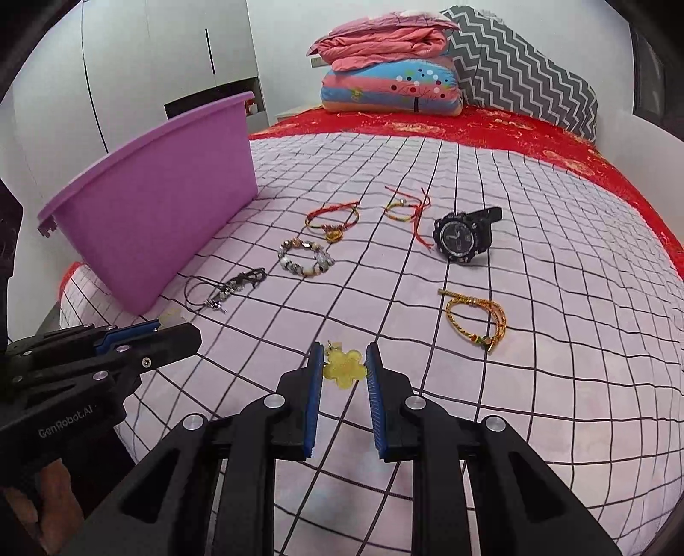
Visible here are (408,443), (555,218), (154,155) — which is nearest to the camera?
(408,443)

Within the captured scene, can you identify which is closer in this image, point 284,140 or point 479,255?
point 479,255

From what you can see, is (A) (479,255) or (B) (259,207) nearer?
(A) (479,255)

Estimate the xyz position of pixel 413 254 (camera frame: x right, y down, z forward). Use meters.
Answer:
(0.078, -0.042, 0.284)

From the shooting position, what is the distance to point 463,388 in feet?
0.572

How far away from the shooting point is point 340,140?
2.072ft

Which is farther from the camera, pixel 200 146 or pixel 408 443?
pixel 200 146

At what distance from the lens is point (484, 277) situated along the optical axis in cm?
24.8

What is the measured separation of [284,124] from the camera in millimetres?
1006

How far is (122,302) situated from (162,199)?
0.133 metres

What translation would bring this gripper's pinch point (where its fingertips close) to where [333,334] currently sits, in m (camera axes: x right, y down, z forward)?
(-0.010, -0.001, 0.090)

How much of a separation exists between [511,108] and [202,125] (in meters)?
1.749

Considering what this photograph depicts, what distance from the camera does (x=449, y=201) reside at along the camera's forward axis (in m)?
0.362

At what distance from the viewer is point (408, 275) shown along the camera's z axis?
0.262 m

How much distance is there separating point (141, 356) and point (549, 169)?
82.8 centimetres

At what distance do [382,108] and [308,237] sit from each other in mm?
995

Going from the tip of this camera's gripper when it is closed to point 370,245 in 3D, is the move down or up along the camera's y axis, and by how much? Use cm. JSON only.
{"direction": "up", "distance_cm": 8.9}

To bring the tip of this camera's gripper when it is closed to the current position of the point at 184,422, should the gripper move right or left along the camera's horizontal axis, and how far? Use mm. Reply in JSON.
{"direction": "left", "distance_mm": 49}

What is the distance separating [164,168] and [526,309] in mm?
416

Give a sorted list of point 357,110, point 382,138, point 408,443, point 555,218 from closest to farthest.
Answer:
point 408,443, point 555,218, point 382,138, point 357,110

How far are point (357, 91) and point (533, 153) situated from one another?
2.524 ft

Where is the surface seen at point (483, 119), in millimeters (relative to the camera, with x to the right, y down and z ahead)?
(662, -814, 919)

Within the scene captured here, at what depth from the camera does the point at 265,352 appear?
0.214 m

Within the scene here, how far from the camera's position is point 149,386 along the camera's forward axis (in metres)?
0.197

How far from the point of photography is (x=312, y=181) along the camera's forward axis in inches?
17.49

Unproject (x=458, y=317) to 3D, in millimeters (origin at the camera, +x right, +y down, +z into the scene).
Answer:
(102, 23, 217)

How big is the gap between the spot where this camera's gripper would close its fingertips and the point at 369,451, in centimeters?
7.6
